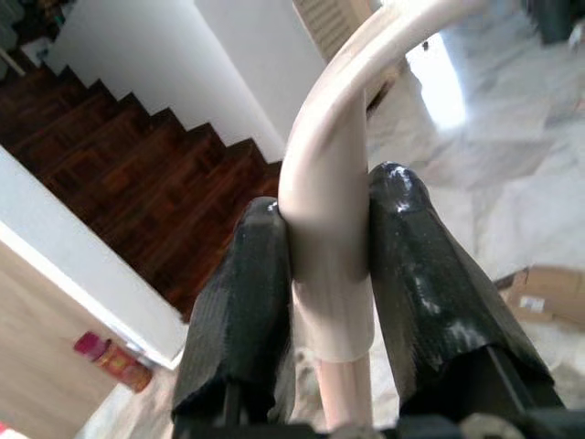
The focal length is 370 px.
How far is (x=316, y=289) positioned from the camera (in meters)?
0.09

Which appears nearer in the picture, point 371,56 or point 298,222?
point 371,56

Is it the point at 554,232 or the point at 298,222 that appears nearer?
the point at 298,222

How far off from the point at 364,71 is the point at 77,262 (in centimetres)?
123.6

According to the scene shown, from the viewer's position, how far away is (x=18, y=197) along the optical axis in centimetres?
101.7

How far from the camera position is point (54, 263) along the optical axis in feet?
3.47

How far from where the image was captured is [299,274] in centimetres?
9.2

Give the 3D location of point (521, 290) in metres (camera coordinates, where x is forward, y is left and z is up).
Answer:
(0.897, -0.557, -0.186)

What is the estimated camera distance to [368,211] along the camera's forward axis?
0.278 ft

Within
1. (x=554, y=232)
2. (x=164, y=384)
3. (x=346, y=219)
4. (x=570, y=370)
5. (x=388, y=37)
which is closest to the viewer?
(x=388, y=37)

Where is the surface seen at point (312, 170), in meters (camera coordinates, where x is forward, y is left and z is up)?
(0.074, -0.004, 0.009)

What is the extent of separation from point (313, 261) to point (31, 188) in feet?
3.96

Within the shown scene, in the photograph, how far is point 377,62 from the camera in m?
0.06

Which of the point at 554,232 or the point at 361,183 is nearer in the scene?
the point at 361,183

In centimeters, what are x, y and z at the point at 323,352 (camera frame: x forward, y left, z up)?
(11.1, -0.9, -4.2)

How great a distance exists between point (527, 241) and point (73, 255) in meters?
1.29

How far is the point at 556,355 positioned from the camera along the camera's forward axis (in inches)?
31.22

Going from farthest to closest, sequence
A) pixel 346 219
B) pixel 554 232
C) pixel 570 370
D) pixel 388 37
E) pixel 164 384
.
pixel 164 384 → pixel 554 232 → pixel 570 370 → pixel 346 219 → pixel 388 37

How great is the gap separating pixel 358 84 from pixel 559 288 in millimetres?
1020

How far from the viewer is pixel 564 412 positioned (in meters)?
0.09

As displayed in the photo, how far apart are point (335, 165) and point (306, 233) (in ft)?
0.06

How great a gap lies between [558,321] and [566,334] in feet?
0.09

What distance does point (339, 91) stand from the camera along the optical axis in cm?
6.4
